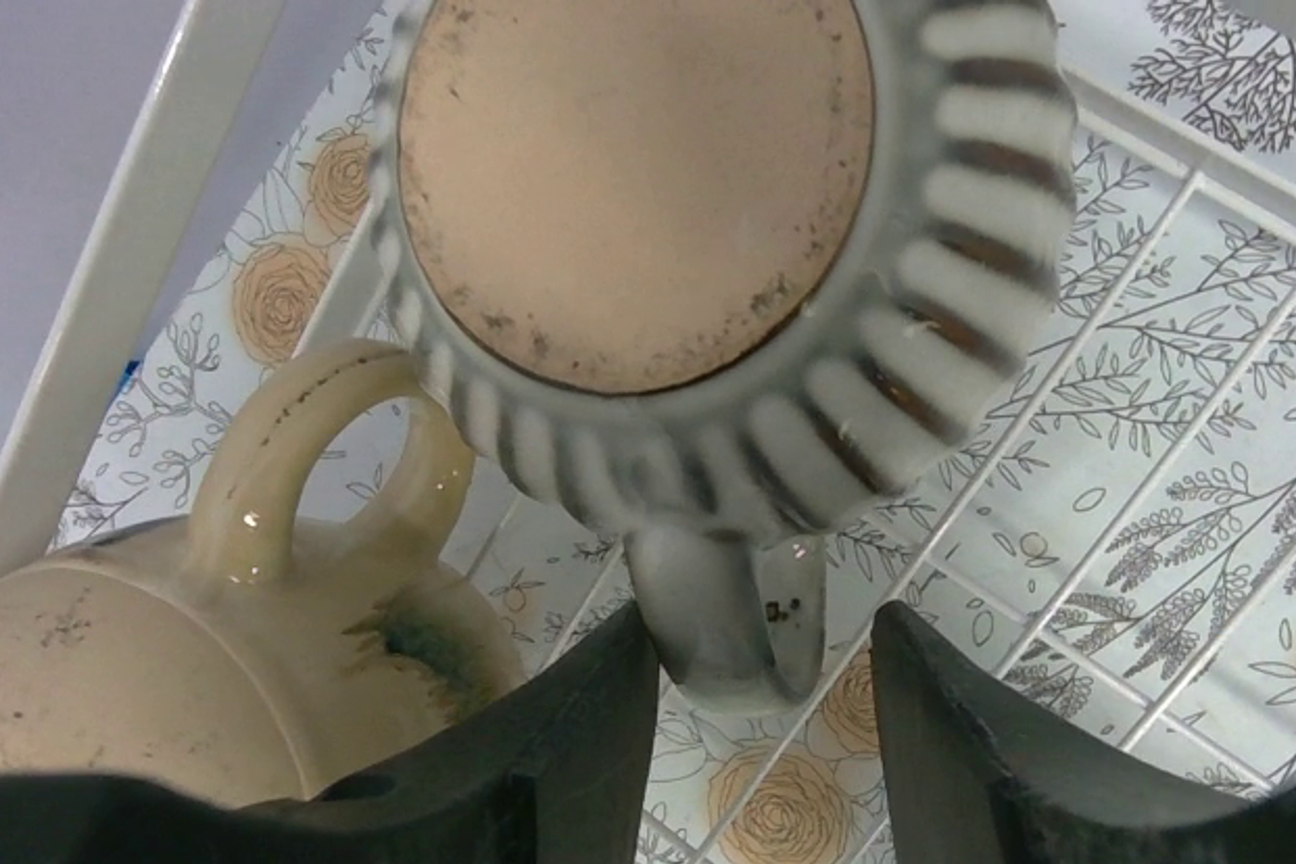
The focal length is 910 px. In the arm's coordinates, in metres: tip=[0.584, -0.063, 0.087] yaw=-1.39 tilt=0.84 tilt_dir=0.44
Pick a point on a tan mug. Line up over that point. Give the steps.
Tan mug: at (126, 648)
Where the gripper would land: (852, 561)
Error right in the picture: about -0.086 m
Error up in the picture: about -0.001 m
Picture right, in the arm's axes = (cos(yaw), sin(yaw)) = (cos(-1.39), sin(-1.39)) = (0.180, -0.984)
Picture up, in the arm's axes = (-sin(yaw), cos(yaw)) = (0.984, 0.180)
Move = error right * picture right + error up * picture up = -0.086 * (0.180, -0.984) + (-0.001) * (0.984, 0.180) = (-0.016, 0.084) m
Goal = tip + move = (0.584, -0.063) + (-0.016, 0.084) = (0.568, 0.021) m
Length of the move = sqrt((-0.016)^2 + 0.084^2) = 0.086 m
Lined up to begin with (within 0.02 m)? 0.086 >= 0.02, so no
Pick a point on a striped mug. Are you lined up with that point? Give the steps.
Striped mug: at (919, 272)
Where the gripper would land: (852, 561)
Error right in the picture: about 0.031 m
Error up in the picture: about 0.047 m
Picture right, in the arm's axes = (cos(yaw), sin(yaw)) = (cos(-1.39), sin(-1.39)) = (0.180, -0.984)
Picture up, in the arm's axes = (-sin(yaw), cos(yaw)) = (0.984, 0.180)
Move = error right * picture right + error up * picture up = 0.031 * (0.180, -0.984) + 0.047 * (0.984, 0.180) = (0.052, -0.022) m
Goal = tip + move = (0.584, -0.063) + (0.052, -0.022) = (0.636, -0.085) m
Length of the move = sqrt(0.052^2 + (-0.022)^2) = 0.056 m
Lined up (within 0.02 m)? 0.056 >= 0.02, so no
